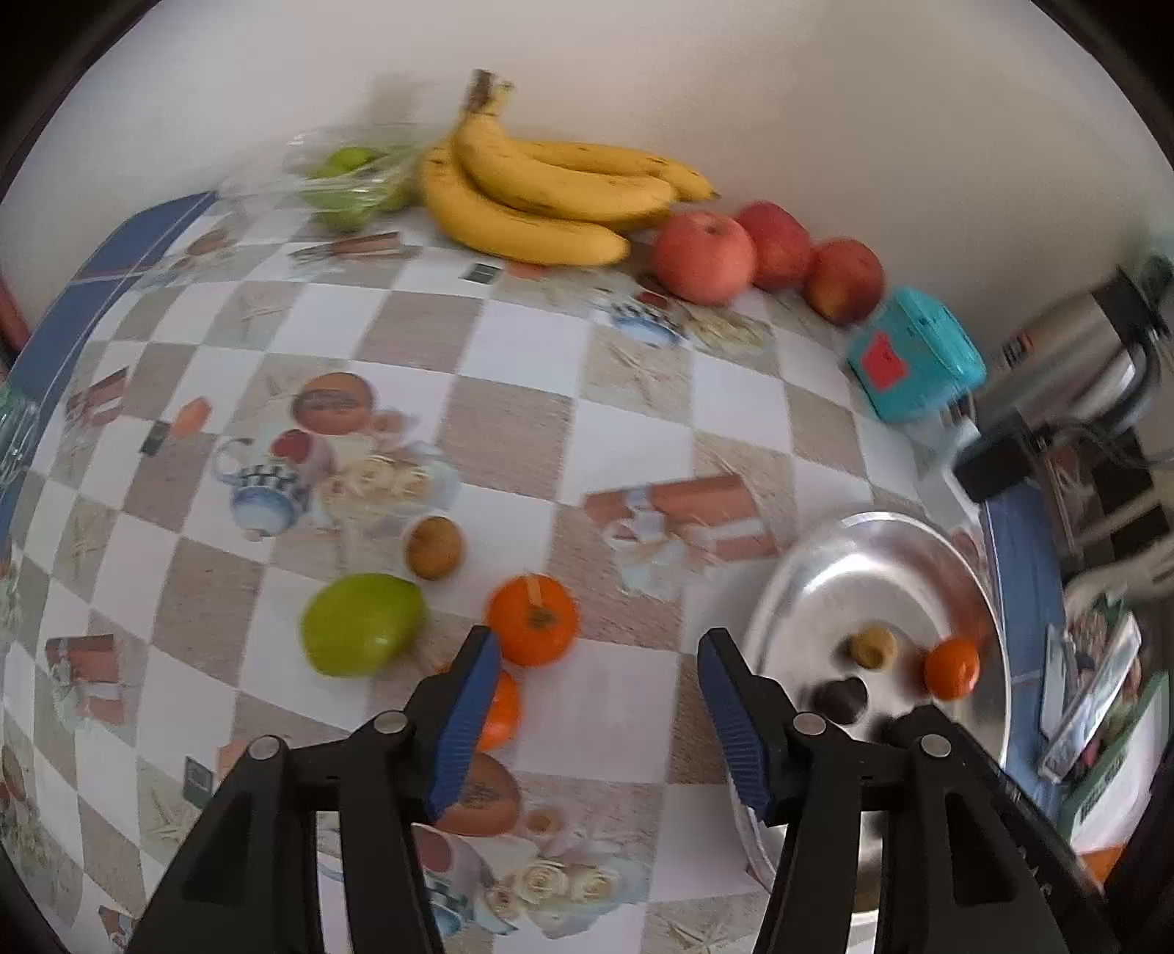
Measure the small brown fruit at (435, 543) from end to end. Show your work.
Physical span ≈ 2.6 cm
Edge pixels: (435, 516), (435, 581)
Span in the image = 581 - 516 = 65 px
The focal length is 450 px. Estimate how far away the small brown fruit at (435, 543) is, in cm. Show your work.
Distance = focal length · physical span / span in the image = 450 · 2.6 / 65 = 18.0 cm
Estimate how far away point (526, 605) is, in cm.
16.2
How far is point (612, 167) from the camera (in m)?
0.254
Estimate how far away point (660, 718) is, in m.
0.184
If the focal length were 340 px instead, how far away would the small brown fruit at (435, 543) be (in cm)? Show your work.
Distance = focal length · physical span / span in the image = 340 · 2.6 / 65 = 13.6 cm
